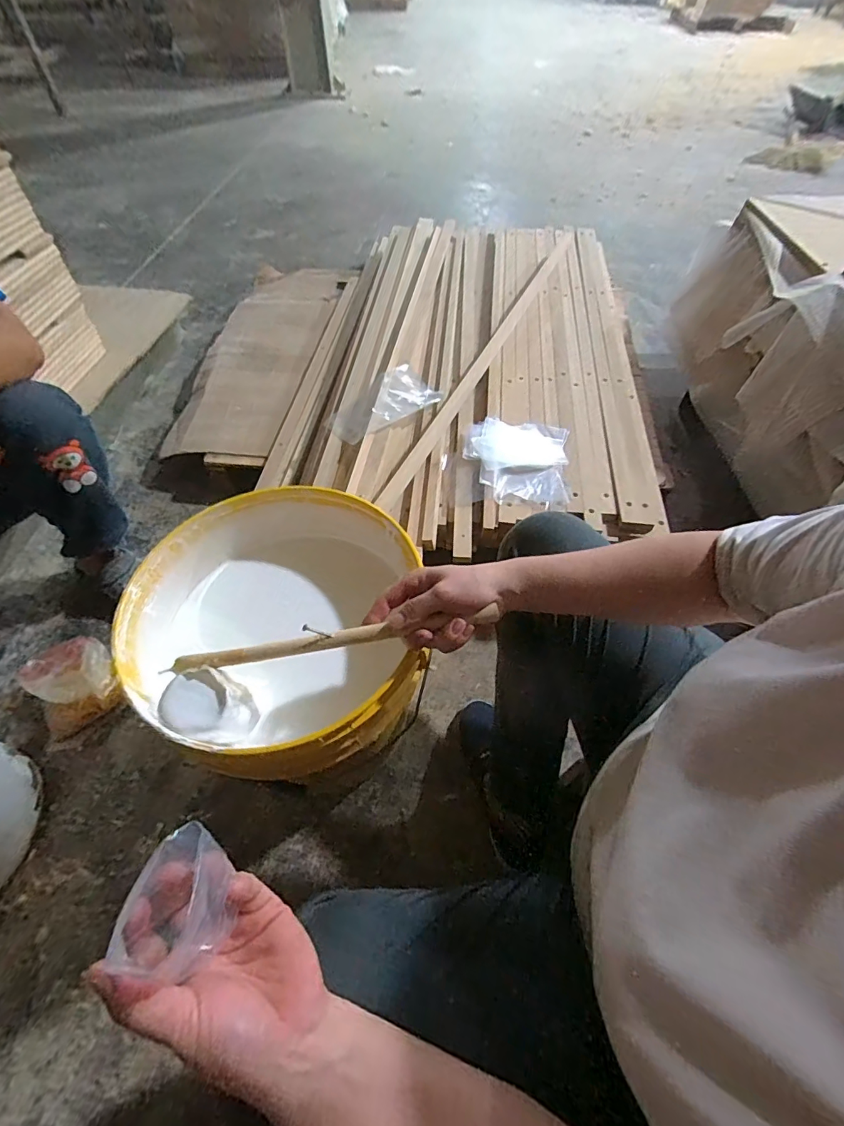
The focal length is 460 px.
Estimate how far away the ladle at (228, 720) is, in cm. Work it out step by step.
Edge pixels: (165, 688), (498, 619)
True size ≈ 32.5 cm
Size in pixels = sqrt((498 - 165)^2 + (688 - 619)^2) = 340 px
Depth = focal length * true size / size in pixels = 460 * 32.5 / 340 = 44.0 cm
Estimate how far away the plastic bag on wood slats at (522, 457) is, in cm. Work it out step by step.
Edge pixels: (464, 458), (567, 459)
True size ≈ 18.5 cm
Size in pixels = sqrt((567 - 464)^2 + (459 - 458)^2) = 103 px
Depth = focal length * true size / size in pixels = 460 * 18.5 / 103 = 82.6 cm
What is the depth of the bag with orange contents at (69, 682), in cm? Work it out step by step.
Edge pixels: (28, 694), (106, 646)
True size ≈ 15.4 cm
Size in pixels = sqrt((106 - 28)^2 + (694 - 646)^2) = 92 px
Depth = focal length * true size / size in pixels = 460 * 15.4 / 92 = 77.0 cm
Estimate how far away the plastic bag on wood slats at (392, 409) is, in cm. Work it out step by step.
Edge pixels: (332, 433), (426, 385)
True size ≈ 20.5 cm
Size in pixels = sqrt((426 - 332)^2 + (433 - 385)^2) = 106 px
Depth = focal length * true size / size in pixels = 460 * 20.5 / 106 = 89.0 cm
